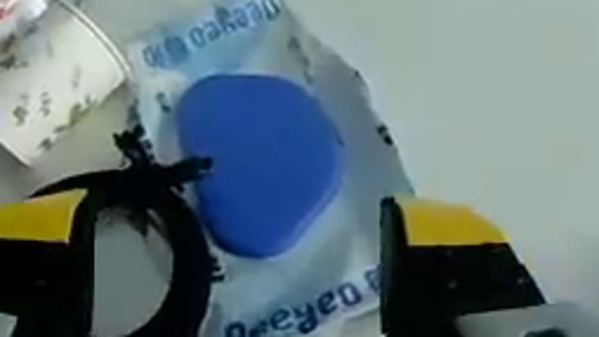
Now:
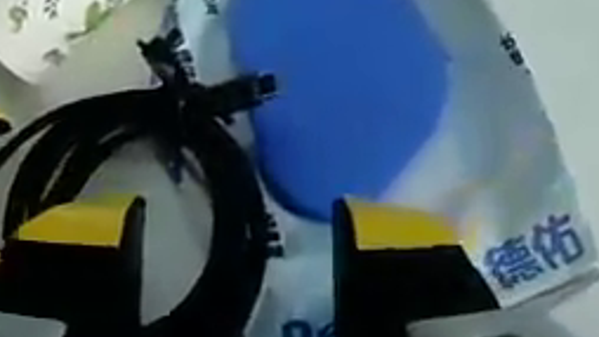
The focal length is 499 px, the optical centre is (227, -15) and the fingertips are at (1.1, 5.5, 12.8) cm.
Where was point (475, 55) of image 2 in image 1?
[358, 140]
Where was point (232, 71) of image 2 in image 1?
[181, 155]
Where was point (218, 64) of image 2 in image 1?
[171, 150]
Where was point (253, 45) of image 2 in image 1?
[195, 136]
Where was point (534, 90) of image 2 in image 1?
[400, 163]
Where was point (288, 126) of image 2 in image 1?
[223, 191]
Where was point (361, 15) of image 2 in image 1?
[276, 112]
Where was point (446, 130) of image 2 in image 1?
[335, 195]
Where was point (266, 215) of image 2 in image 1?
[210, 254]
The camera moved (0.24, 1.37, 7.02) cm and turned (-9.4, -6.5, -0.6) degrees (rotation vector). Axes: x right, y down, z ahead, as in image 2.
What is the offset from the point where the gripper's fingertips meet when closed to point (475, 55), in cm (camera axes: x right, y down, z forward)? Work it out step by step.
Same point in image 1: (358, 140)
Lens distortion: too large to triangulate
Depth ≈ 15.6 cm
Right of the camera ≈ 8.5 cm
Down from the camera ≈ 2.4 cm
From the fingertips = (right, down, depth) − fingertips = (8.5, 2.4, 15.6) − (1.1, 5.5, 12.8) = (7.4, -3.1, 2.8) cm
If I closed now, would that point be between the fingertips? no
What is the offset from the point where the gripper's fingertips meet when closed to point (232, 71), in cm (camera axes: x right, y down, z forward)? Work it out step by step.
Same point in image 1: (181, 155)
Lens distortion: small
Corrected for the turn = (181, 155) rotated by (9.4, 6.5, 0.6) degrees = (237, 67)
Shift in x = 237 − 232 = 5 px, too small to triangulate
Depth ≈ 18.7 cm
Right of the camera = (x − centre x) × depth ÷ focal length = (232 − 227) × 18.7 ÷ 499 = 0.2 cm
Down from the camera = (y − centre y) × depth ÷ focal length = (71 − (-15)) × 18.7 ÷ 499 = 3.2 cm
From the fingertips = (right, down, depth) − fingertips = (0.2, 3.2, 18.7) − (1.1, 5.5, 12.8) = (-0.9, -2.3, 5.9) cm
If I closed now, would that point be between the fingertips? no
